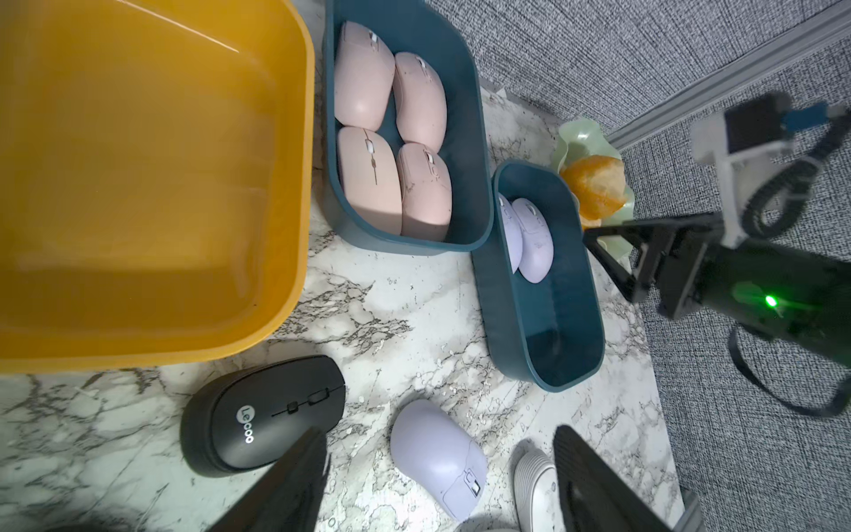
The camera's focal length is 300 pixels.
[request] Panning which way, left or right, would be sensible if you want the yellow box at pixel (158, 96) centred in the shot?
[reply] left
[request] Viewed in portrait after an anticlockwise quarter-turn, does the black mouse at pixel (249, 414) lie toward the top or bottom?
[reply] bottom
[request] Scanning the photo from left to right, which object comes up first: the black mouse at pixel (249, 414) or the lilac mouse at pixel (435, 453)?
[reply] the black mouse
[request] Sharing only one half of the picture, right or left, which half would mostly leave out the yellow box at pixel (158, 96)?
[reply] right
